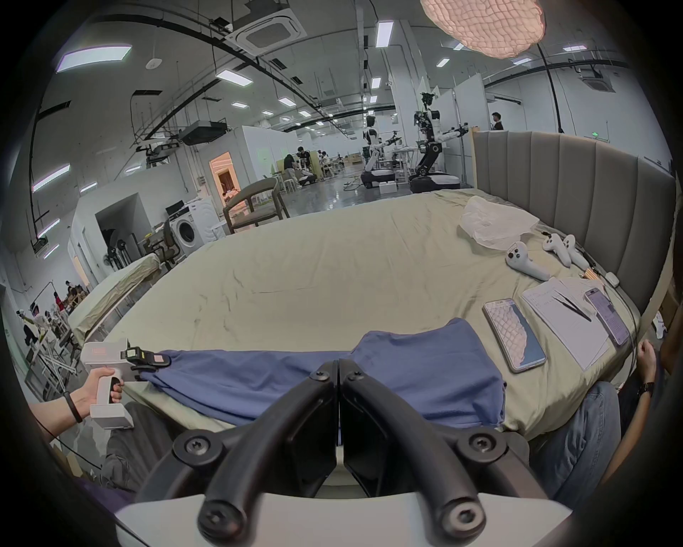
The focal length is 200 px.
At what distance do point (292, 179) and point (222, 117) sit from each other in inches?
155.69

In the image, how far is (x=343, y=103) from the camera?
5.949m

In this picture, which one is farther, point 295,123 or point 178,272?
point 295,123

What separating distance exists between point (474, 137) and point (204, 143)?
8.799 metres

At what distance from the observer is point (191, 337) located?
16.55 inches

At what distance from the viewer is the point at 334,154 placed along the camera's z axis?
6756 mm

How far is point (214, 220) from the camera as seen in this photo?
9.438 feet

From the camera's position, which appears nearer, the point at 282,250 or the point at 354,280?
the point at 354,280

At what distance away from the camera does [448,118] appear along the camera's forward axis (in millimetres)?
2594

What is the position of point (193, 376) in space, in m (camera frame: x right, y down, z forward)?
(-0.299, 0.207, 0.300)

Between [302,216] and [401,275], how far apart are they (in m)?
0.862

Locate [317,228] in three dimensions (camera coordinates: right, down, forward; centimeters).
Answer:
(-11.1, -20.6, 89.4)

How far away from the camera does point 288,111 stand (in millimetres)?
5919

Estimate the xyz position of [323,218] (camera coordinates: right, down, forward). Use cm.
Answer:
(-9.3, -28.5, 101.0)

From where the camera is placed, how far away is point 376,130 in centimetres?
337.5

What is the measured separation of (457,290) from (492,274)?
0.377 ft

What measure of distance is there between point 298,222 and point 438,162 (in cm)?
400.2

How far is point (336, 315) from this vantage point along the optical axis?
0.403 metres

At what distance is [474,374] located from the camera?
20.1 centimetres

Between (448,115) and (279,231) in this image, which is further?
(448,115)

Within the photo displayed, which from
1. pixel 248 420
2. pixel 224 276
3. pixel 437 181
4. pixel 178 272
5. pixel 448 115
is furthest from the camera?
pixel 448 115

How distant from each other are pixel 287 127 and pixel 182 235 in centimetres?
638.1

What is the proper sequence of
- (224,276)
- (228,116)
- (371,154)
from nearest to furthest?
(224,276) → (371,154) → (228,116)
